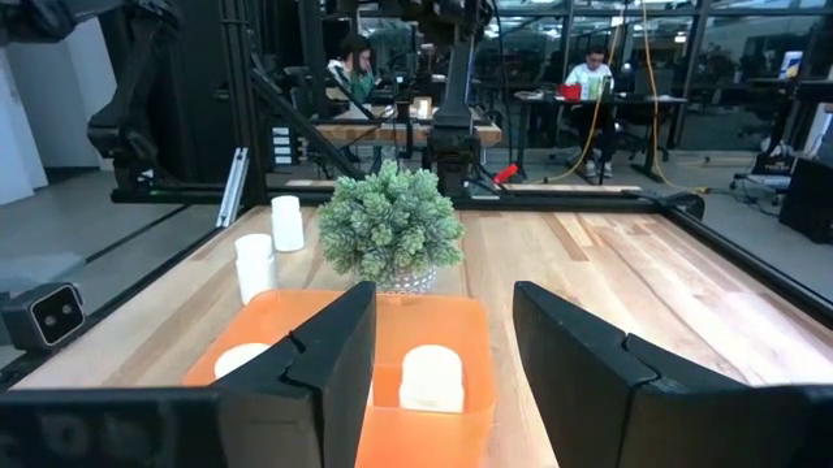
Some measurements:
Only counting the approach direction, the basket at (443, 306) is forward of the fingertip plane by 8.0in.
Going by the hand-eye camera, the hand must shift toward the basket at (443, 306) down.
